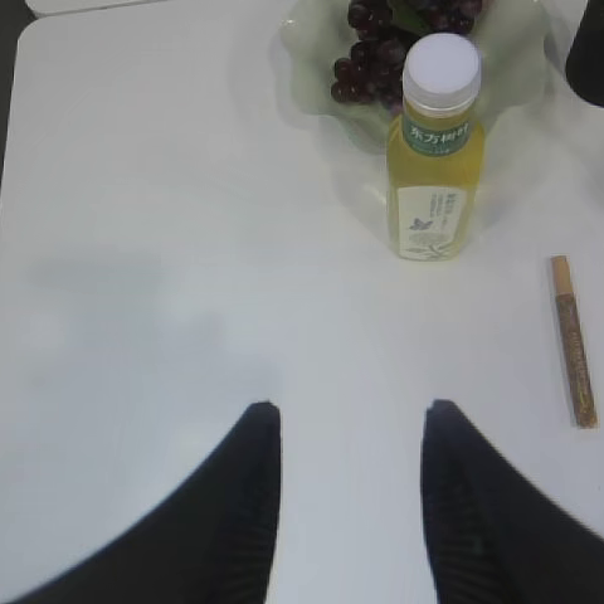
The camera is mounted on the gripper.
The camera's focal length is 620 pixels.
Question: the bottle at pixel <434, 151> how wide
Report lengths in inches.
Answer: 2.3 in wide.

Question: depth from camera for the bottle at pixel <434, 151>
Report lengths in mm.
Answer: Close to 362 mm.

